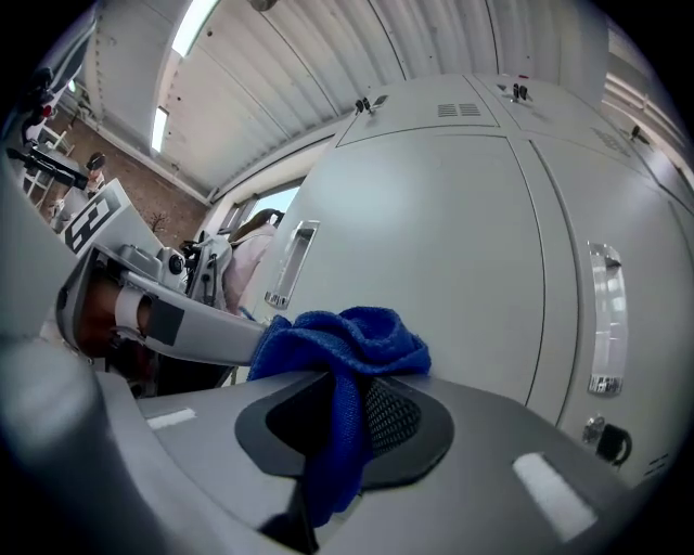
| lens-to-spot at (324, 246) distance (cm) | 16.6 |
| cloth (x, y) | (341, 336) |
| farther target (the spot at (244, 196), the spot at (415, 181)) | spot at (244, 196) |
